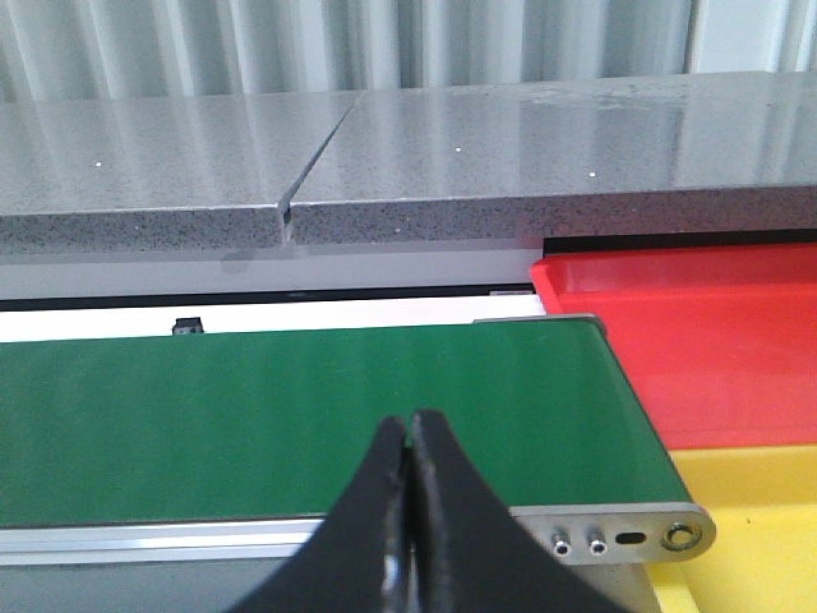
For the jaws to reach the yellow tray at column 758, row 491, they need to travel 0.180 m to the right, 0.142 m down and 0.177 m forward.
